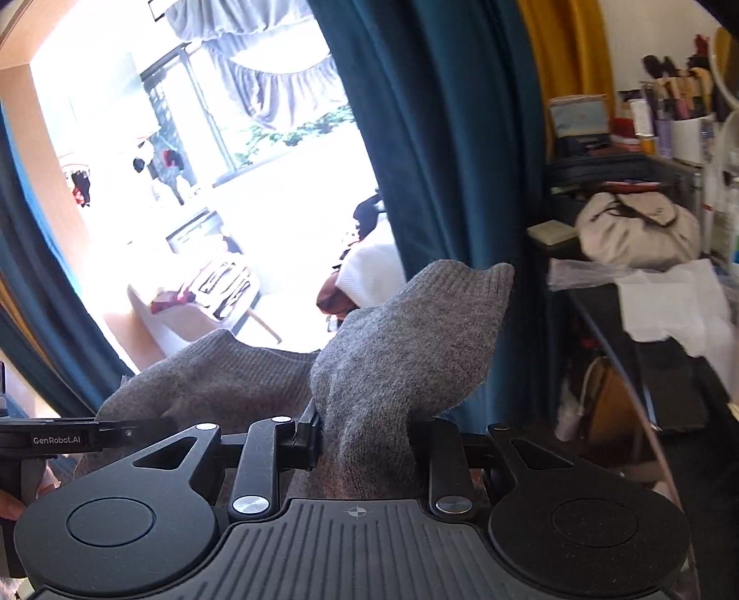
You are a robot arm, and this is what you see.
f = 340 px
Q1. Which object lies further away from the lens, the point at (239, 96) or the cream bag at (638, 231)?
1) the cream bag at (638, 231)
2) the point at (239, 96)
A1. 2) the point at (239, 96)

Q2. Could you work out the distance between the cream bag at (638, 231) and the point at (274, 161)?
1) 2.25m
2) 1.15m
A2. 1) 2.25m

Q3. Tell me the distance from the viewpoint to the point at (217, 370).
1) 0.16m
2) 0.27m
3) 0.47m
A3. 1) 0.16m

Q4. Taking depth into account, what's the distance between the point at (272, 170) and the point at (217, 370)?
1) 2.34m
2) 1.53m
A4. 1) 2.34m

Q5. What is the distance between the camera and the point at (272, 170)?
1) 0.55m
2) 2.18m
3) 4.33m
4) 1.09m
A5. 2) 2.18m

